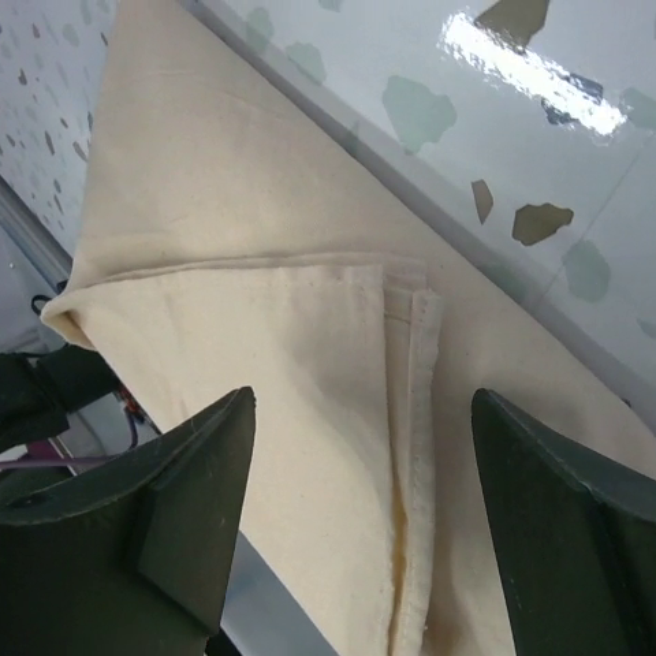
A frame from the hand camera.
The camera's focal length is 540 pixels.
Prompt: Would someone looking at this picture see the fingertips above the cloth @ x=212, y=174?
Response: no

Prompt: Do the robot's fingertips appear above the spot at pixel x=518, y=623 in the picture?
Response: yes

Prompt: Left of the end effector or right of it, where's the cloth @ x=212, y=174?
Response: left

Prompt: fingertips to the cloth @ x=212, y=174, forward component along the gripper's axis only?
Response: around 3.3 inches

